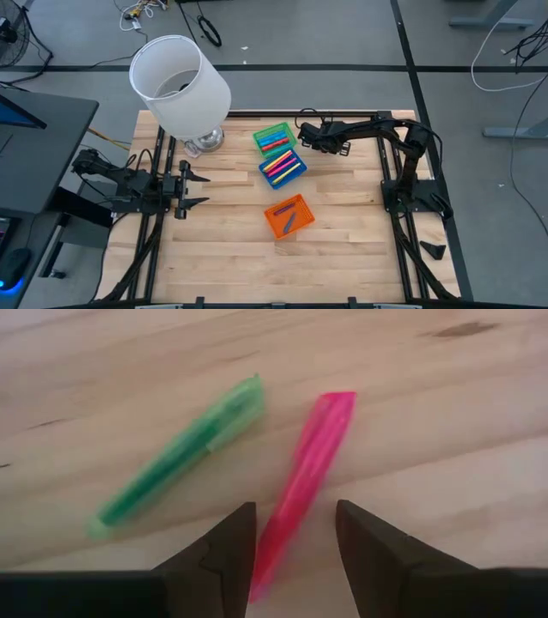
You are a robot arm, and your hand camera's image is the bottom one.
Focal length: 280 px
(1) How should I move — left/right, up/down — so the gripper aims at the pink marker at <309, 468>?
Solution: right 3 mm, up 17 mm
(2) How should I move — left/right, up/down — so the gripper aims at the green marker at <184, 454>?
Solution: left 46 mm, up 21 mm
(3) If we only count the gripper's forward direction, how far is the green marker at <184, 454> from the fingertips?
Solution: 8 mm
